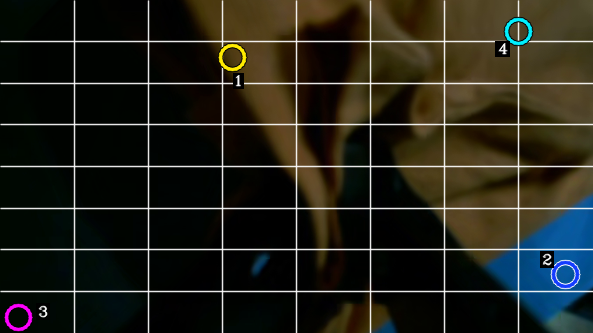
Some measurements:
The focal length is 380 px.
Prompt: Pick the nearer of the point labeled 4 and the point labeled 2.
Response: point labeled 4

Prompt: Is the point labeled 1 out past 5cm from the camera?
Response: yes

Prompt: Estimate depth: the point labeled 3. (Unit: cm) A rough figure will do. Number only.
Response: 9

